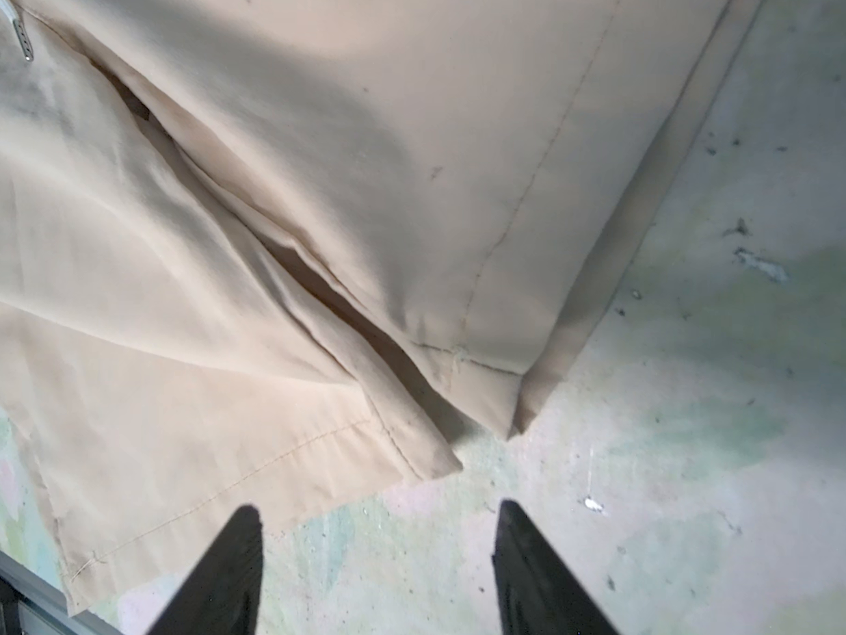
How far is the fingertip position from the hem at pixel (x=272, y=465), in centimeters? Just the number.
Answer:
11.7
